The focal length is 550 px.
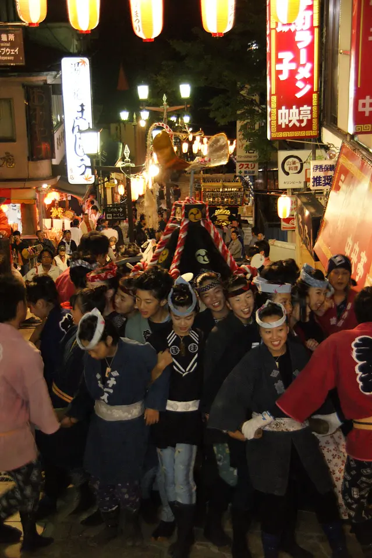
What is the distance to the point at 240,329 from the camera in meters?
4.94

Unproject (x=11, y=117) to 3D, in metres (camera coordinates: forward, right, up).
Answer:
(23.22, -7.37, 6.84)

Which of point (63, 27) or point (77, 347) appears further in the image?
point (63, 27)

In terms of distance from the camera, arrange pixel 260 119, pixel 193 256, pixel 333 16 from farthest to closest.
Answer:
pixel 260 119 → pixel 333 16 → pixel 193 256

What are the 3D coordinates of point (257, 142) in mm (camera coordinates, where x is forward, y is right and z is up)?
(19906, 2590, 4959)

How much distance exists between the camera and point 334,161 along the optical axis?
11609 millimetres

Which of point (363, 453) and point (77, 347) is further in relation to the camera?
point (77, 347)

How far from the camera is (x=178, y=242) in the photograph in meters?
7.34

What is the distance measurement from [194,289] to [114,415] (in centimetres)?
147

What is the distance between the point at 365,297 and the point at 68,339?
8.78ft

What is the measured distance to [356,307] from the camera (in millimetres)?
4129

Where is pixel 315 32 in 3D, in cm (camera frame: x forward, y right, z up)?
(1191, 280, 533)

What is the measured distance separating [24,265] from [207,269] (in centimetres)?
1119

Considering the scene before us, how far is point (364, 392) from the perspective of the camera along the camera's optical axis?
395 centimetres

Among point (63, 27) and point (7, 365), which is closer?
point (7, 365)

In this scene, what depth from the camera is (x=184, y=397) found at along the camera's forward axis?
4.64m

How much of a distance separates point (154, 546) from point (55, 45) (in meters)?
26.7

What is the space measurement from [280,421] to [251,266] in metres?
3.03

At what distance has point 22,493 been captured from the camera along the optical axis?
4.39 metres

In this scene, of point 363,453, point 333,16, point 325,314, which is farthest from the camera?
point 333,16

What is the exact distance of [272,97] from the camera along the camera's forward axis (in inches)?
486

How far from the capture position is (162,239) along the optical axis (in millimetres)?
7645

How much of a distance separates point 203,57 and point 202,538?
19.1m
